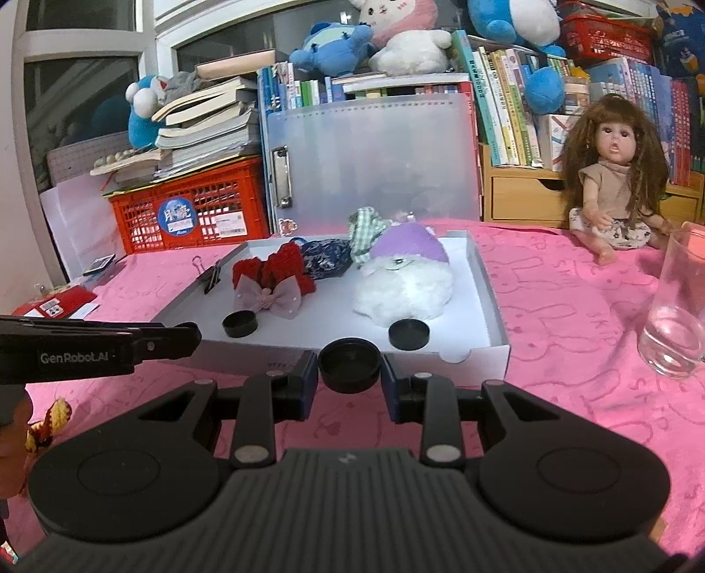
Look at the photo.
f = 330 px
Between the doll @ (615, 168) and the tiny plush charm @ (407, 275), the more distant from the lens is the doll.
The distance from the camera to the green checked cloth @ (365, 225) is 34.2 centimeters.
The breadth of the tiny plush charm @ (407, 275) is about 8.5 centimeters.
